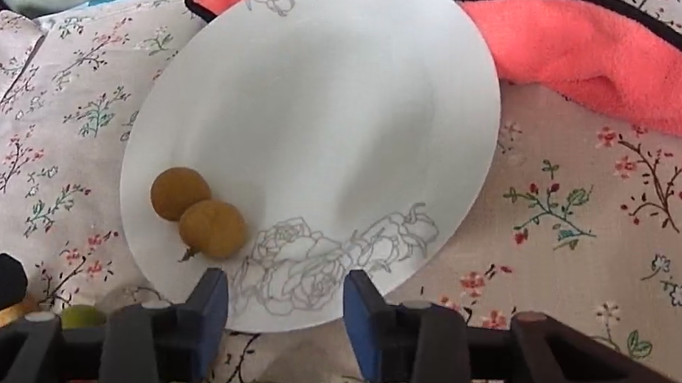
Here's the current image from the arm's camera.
- Moving the fuzzy coral towel at <552, 27> which way, right or left, would make it less off-centre in the picture?
- left
- If I poke the fuzzy coral towel at <552, 27> on its left side, will it slide toward the centre of the photo?
- no
